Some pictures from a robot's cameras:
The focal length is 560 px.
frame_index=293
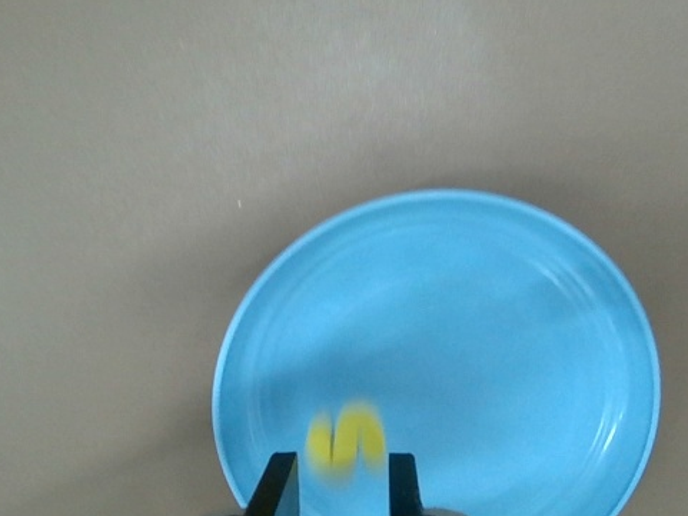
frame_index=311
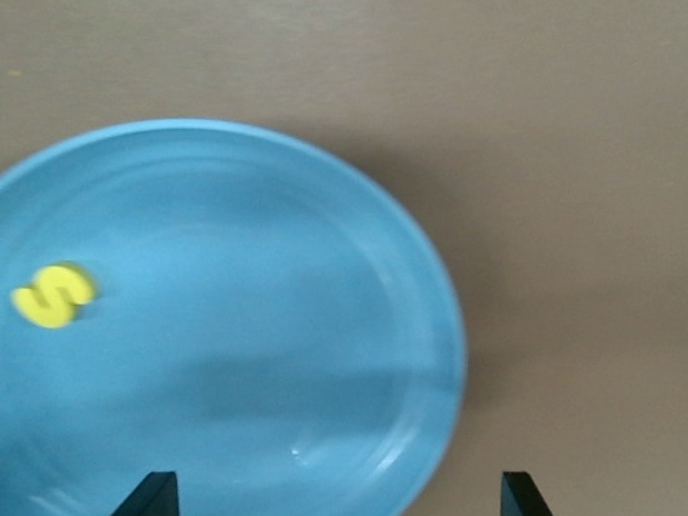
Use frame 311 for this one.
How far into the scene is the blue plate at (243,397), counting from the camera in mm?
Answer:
231 mm
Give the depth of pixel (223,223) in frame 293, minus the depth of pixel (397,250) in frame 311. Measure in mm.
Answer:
39 mm
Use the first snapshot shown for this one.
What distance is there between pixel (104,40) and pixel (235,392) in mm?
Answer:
158 mm
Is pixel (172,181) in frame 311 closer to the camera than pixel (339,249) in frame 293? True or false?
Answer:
True
